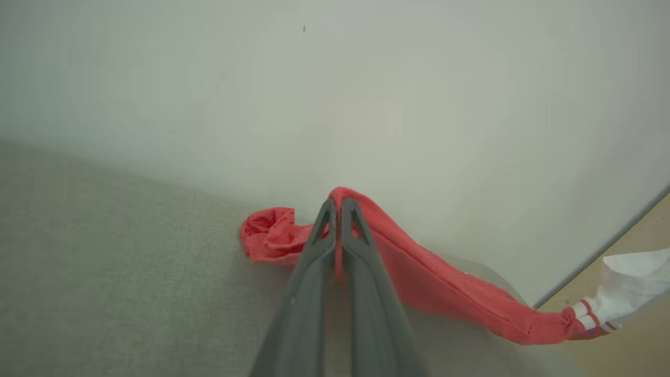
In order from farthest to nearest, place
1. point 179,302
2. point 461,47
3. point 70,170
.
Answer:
point 461,47 → point 70,170 → point 179,302

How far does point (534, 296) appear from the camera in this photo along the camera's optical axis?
1.081 metres

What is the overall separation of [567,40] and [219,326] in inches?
31.15

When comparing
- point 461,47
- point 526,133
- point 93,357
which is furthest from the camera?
point 526,133

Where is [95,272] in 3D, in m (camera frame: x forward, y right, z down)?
(0.193, -0.190, 0.057)

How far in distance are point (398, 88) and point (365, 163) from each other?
0.550 ft

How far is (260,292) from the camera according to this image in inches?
10.05

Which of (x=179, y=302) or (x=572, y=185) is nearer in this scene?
(x=179, y=302)

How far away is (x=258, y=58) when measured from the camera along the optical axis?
0.427 meters

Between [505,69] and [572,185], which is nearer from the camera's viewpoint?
[505,69]

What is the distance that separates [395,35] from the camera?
449 mm

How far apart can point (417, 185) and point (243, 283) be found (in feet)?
1.648

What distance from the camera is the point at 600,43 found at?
1.692 ft

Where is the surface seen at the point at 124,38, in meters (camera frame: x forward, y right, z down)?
(0.371, -0.323, -0.248)

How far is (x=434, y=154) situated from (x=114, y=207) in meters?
0.590

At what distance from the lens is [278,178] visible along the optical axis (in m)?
0.550

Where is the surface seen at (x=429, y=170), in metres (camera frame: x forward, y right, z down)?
(0.624, 0.231, -0.073)

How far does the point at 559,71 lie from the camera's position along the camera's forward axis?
54.4 centimetres

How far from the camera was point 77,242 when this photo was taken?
0.671ft

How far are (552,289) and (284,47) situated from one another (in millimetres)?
1404

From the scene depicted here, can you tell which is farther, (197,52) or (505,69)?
(505,69)

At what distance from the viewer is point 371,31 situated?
43.8 centimetres

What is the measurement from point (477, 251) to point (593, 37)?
616mm
